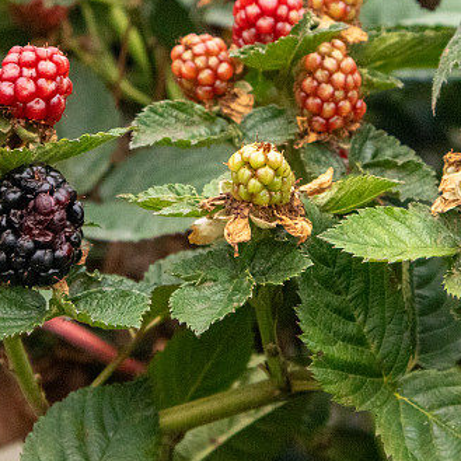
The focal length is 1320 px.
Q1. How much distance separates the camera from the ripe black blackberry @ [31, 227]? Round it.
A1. 0.24 m

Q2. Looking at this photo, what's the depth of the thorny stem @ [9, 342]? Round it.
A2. 0.26 m

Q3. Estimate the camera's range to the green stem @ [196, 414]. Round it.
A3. 0.28 m

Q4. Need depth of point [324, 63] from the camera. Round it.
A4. 0.26 m

